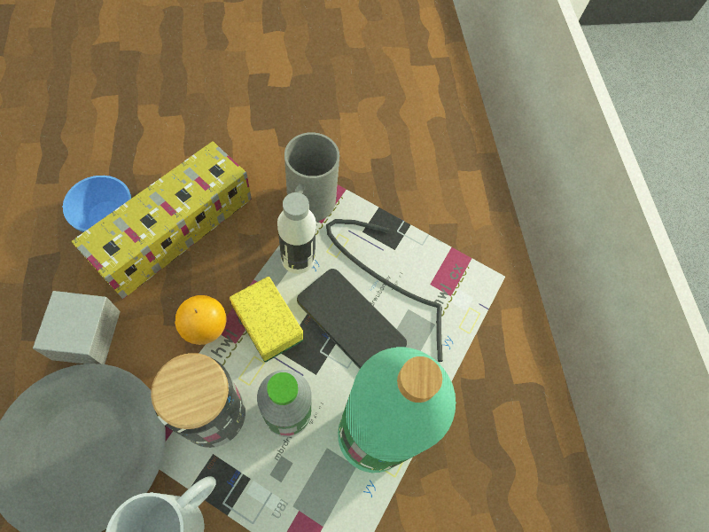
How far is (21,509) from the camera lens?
59.1 centimetres

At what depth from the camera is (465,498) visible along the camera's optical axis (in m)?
0.65

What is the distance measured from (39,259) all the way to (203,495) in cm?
38.7

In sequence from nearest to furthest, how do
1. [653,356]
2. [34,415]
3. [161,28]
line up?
1. [34,415]
2. [653,356]
3. [161,28]

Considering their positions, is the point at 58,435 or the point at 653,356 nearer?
the point at 58,435

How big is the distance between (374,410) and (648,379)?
0.49 meters

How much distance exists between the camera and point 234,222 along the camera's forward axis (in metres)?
0.77

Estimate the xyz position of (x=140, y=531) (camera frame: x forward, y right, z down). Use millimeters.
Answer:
(602, -236, 292)

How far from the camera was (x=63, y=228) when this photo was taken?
75.0cm

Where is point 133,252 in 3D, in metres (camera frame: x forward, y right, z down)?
(0.668, -0.270, -0.017)

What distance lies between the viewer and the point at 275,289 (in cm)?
69.6

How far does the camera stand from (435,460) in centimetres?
66.2

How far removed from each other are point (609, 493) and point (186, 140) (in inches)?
33.55

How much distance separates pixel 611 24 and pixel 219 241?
75.38 inches

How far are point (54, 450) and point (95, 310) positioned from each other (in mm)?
165

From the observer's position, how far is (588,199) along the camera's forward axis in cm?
83.7

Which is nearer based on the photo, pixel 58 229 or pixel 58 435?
pixel 58 435

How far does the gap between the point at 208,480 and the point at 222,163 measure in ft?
1.30

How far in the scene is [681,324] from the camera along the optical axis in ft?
2.18

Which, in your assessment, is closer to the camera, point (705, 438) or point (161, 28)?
point (705, 438)

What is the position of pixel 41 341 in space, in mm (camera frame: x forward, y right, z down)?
(631, -362, 88)

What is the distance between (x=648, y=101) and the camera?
188.7 cm

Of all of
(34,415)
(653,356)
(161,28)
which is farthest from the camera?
(161,28)
